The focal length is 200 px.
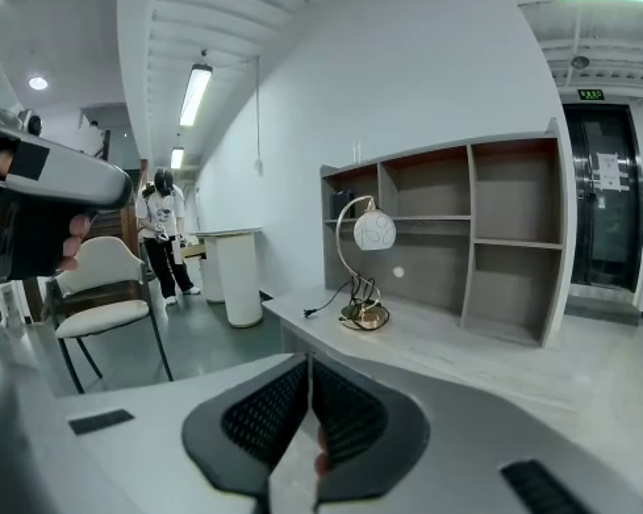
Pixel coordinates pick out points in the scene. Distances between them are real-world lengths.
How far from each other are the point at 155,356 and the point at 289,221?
1337mm

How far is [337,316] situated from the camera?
0.69 m

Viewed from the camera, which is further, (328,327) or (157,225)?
(157,225)

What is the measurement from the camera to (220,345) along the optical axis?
1201 millimetres

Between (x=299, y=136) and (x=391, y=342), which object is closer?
(x=391, y=342)

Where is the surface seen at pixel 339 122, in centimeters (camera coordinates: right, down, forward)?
(10.2, -70.3, 93.0)

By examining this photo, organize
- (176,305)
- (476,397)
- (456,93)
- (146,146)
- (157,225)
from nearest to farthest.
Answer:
1. (476,397)
2. (456,93)
3. (157,225)
4. (176,305)
5. (146,146)

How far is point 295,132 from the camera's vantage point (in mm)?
1219

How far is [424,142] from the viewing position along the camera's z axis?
2.138 feet

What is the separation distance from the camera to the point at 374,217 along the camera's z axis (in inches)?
22.73

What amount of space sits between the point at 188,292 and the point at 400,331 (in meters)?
2.50

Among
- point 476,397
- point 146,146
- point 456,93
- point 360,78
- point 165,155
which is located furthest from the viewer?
point 165,155

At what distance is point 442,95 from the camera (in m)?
0.55

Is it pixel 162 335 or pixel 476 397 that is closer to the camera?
pixel 476 397

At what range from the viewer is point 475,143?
43.2 cm

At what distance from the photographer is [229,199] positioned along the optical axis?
2.41 metres

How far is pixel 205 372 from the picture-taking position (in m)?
0.93

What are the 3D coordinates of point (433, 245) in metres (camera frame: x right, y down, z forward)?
(0.418, -0.044, 0.696)

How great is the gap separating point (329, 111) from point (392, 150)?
19.41 inches

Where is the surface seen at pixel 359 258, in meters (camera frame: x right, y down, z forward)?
(0.186, 0.006, 0.963)

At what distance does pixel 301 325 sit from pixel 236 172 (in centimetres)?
218.0

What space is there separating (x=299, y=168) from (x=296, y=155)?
102mm

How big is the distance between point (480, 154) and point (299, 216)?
106.0cm
